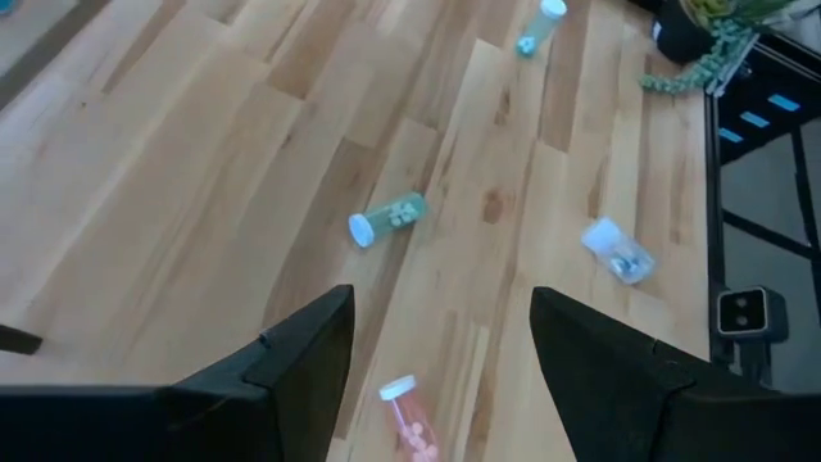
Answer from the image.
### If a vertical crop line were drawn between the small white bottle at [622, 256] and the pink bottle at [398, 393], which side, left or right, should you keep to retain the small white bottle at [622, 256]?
right

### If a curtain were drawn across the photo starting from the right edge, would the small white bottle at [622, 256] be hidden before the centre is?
yes

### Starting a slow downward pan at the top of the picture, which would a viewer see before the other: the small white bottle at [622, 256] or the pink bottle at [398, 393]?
the small white bottle

